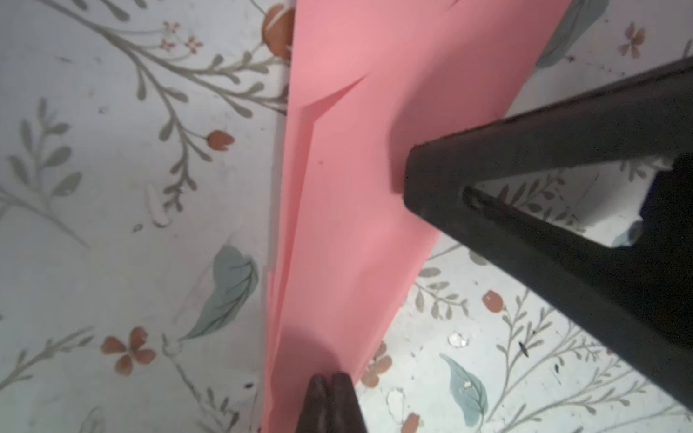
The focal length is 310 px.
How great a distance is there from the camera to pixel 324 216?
0.09 metres

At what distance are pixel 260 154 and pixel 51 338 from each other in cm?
6.9

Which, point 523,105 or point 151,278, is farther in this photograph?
point 523,105

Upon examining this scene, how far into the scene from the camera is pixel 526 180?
0.11m

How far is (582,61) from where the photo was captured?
0.10 m

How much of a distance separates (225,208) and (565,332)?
5.06 inches

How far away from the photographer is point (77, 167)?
72 mm

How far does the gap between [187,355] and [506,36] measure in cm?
12.6

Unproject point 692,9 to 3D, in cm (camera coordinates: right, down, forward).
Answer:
(11.8, -6.6, 11.2)

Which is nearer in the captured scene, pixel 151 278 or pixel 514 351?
pixel 151 278

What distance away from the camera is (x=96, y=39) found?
0.07m

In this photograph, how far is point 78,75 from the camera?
69 millimetres

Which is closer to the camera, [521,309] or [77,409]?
[77,409]

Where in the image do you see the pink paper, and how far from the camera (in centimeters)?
(376,155), 8.8 centimeters

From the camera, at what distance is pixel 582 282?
0.227 feet

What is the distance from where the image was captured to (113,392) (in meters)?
0.08

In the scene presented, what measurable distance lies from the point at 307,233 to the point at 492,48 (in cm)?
7.4

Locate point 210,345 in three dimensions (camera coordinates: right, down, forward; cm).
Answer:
(-3.9, 3.4, 8.7)
